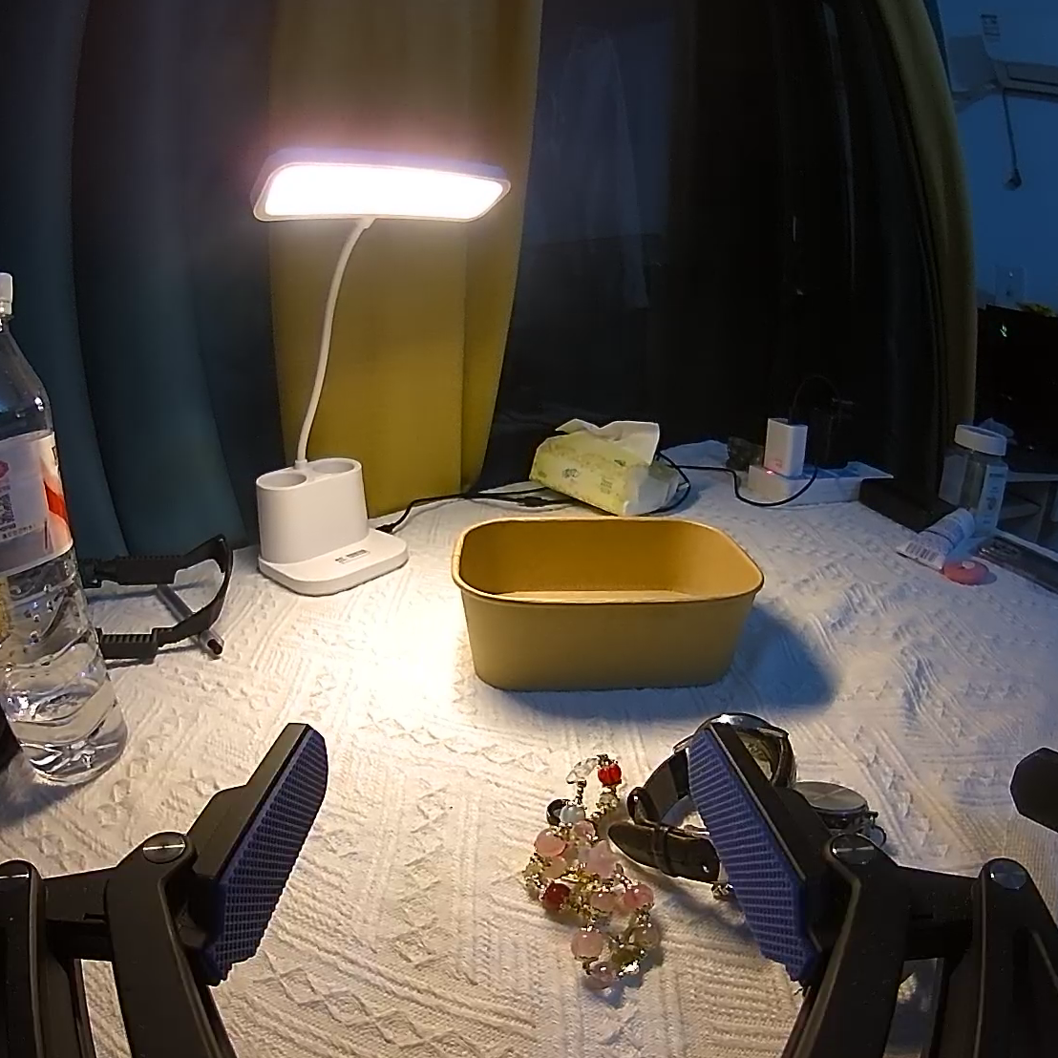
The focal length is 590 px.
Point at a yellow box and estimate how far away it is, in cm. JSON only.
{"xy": [611, 635], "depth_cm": 27.9}
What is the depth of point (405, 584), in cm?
41.9
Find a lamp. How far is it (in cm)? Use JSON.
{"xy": [334, 539], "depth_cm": 44.3}
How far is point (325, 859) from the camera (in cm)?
19.3
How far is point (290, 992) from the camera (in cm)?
13.9
